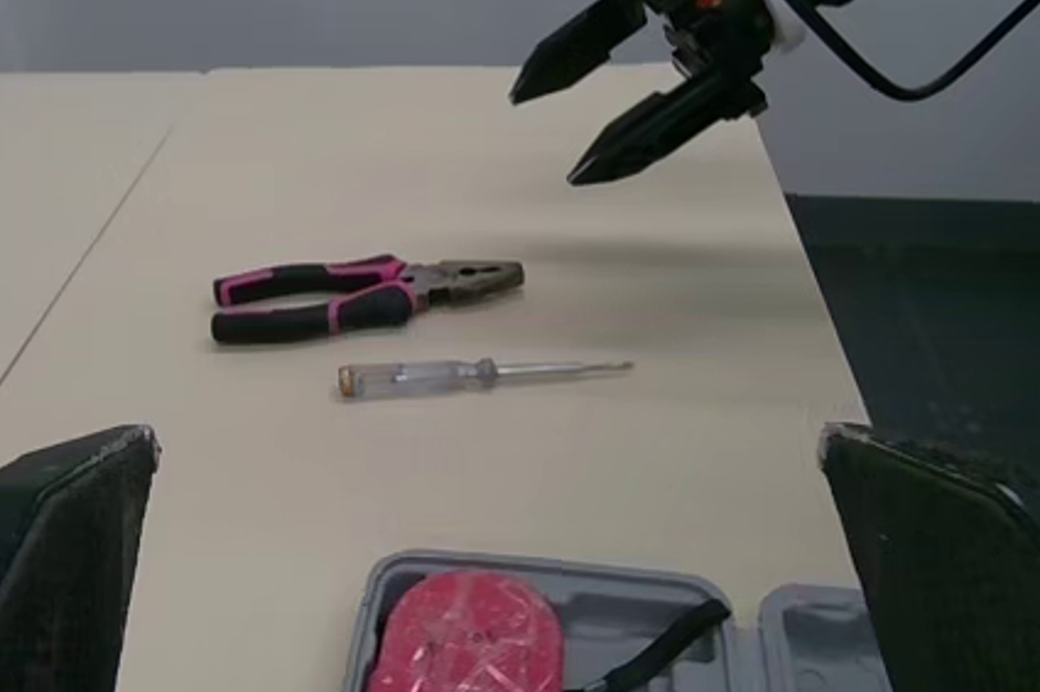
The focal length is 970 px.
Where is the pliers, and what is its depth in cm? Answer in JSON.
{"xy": [386, 288], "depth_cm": 46.9}
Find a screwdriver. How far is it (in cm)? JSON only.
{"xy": [408, 379], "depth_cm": 42.8}
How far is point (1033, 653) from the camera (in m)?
0.069
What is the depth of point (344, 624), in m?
0.338
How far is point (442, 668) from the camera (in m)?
0.295
